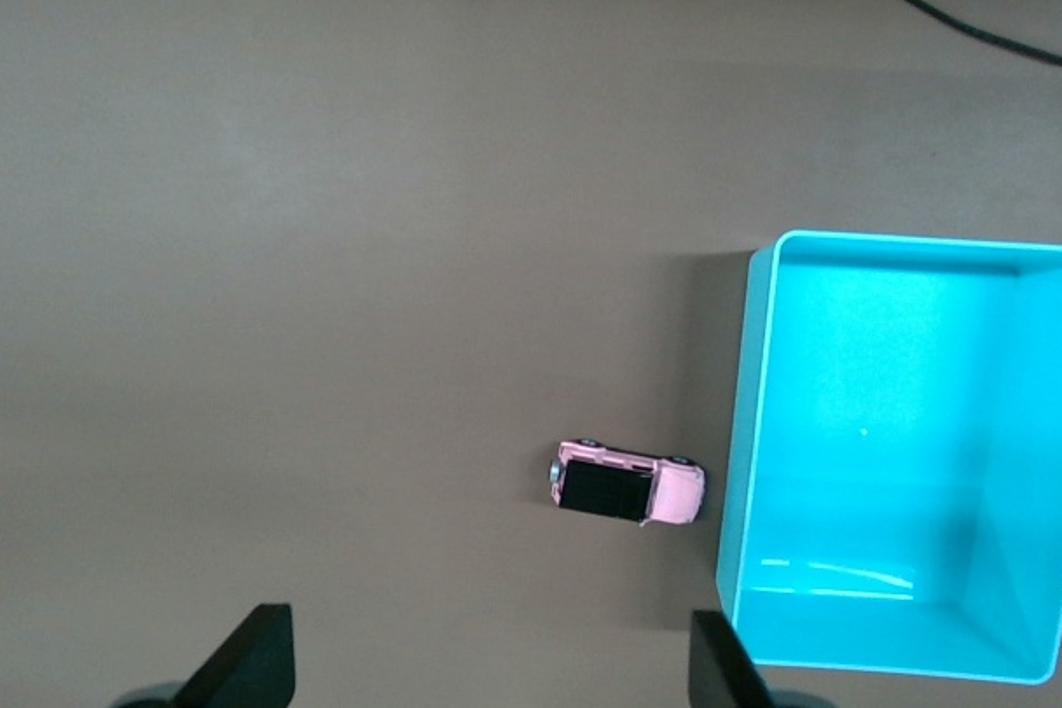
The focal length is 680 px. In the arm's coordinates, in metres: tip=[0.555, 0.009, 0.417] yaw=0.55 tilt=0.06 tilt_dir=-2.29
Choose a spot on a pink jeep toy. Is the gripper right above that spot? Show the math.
Pink jeep toy: at (627, 488)
Where the gripper would land: (551, 378)
Gap right in the image ≈ 0.063 m
Gap up in the image ≈ -0.086 m
Image right, in the arm's axes = (cos(yaw), sin(yaw)) = (cos(0.55), sin(0.55)) = (0.853, 0.523)
Image up, in the arm's axes = (-sin(yaw), cos(yaw)) = (-0.523, 0.853)
Move = gap right * image right + gap up * image up = 0.063 * (0.853, 0.523) + (-0.086) * (-0.523, 0.853) = (0.099, -0.040) m
Target = tip + move = (0.555, 0.009) + (0.099, -0.040) = (0.654, -0.031) m
Length of the move = sqrt(0.099^2 + (-0.040)^2) = 0.107 m
Lined up (within 0.02 m)? 0.107 >= 0.02, so no
